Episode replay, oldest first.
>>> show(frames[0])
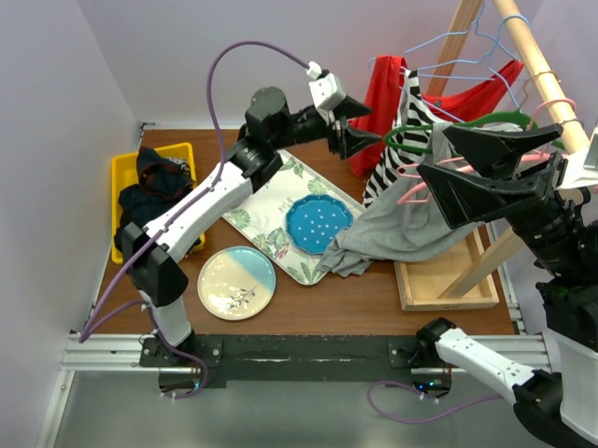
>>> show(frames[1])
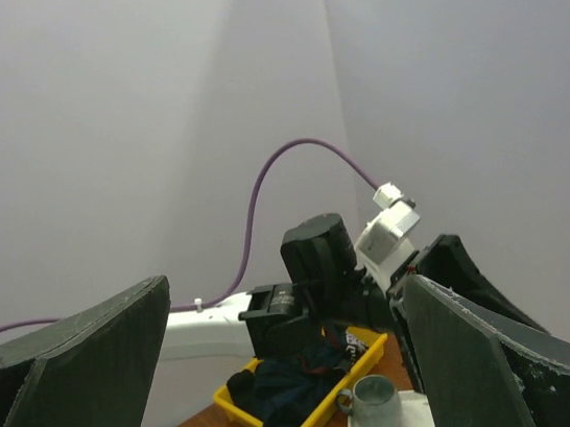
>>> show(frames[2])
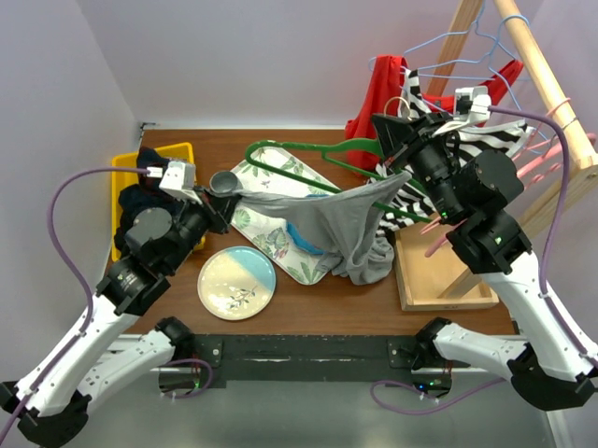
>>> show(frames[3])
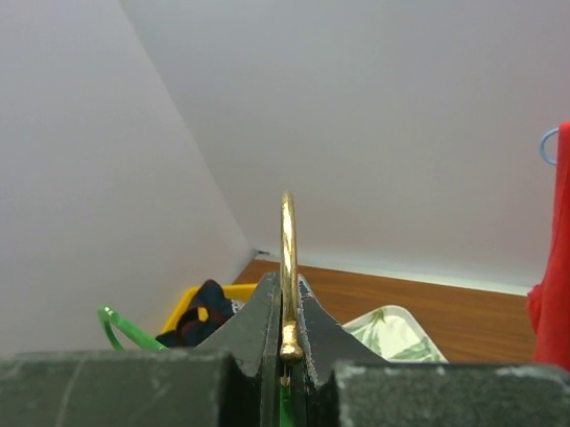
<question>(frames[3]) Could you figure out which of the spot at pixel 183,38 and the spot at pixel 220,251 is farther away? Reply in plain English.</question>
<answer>I'd go with the spot at pixel 220,251.</answer>
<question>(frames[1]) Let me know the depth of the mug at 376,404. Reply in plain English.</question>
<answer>The mug at 376,404 sits about 29.0 inches away.</answer>
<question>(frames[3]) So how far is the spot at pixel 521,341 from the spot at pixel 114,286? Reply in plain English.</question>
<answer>Roughly 29.6 inches.</answer>
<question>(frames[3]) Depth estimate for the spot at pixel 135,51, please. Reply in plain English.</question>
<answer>I'd estimate 33.7 inches.</answer>
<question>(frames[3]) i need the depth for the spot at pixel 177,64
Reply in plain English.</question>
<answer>Roughly 33.5 inches from the viewpoint.</answer>
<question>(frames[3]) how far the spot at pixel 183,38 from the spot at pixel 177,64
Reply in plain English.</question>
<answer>roughly 2.5 inches</answer>
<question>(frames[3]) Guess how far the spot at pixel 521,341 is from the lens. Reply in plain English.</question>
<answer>Approximately 24.8 inches.</answer>
